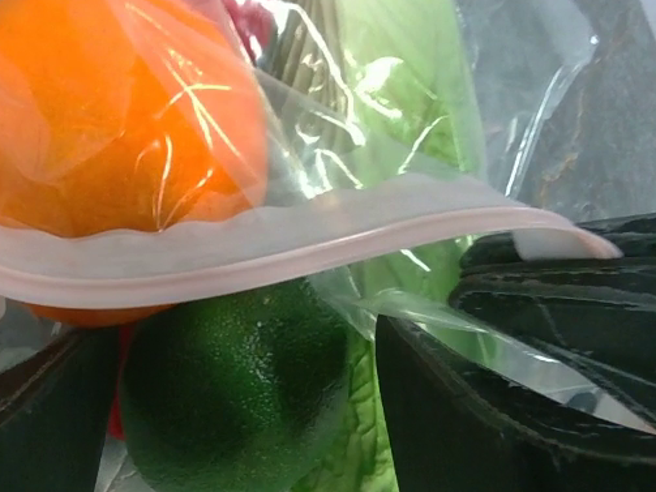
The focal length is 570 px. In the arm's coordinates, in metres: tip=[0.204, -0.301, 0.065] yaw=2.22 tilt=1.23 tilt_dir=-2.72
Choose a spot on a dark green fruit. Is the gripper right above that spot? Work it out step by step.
Dark green fruit: at (232, 392)
Going straight down, the gripper lands at: (245, 326)
Error right in the picture ~ -0.011 m
Error up in the picture ~ -0.018 m
Picture right, in the arm's axes = (cos(yaw), sin(yaw)) = (cos(2.22), sin(2.22)) = (-0.605, 0.797)
Picture up, in the arm's axes = (-sin(yaw), cos(yaw)) = (-0.797, -0.605)
Move = error right * picture right + error up * picture up = -0.011 * (-0.605, 0.797) + (-0.018) * (-0.797, -0.605) = (0.021, 0.002) m
Goal = tip + move = (0.204, -0.301) + (0.021, 0.002) = (0.225, -0.299) m
Distance to move = sqrt(0.021**2 + 0.002**2) = 0.021 m
Lined up (within 0.02 m)? 0.021 >= 0.02, so no
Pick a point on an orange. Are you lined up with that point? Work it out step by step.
Orange: at (95, 99)
Going straight down, the gripper lands at: (245, 326)
Error right in the picture ~ -0.054 m
Error up in the picture ~ 0.032 m
Picture right, in the arm's axes = (cos(yaw), sin(yaw)) = (cos(2.22), sin(2.22)) = (-0.605, 0.797)
Picture up, in the arm's axes = (-sin(yaw), cos(yaw)) = (-0.797, -0.605)
Move = error right * picture right + error up * picture up = -0.054 * (-0.605, 0.797) + 0.032 * (-0.797, -0.605) = (0.007, -0.062) m
Goal = tip + move = (0.204, -0.301) + (0.007, -0.062) = (0.211, -0.363) m
Distance to move = sqrt(0.007**2 + (-0.062)**2) = 0.062 m
Lined up (within 0.02 m)? 0.062 >= 0.02, so no
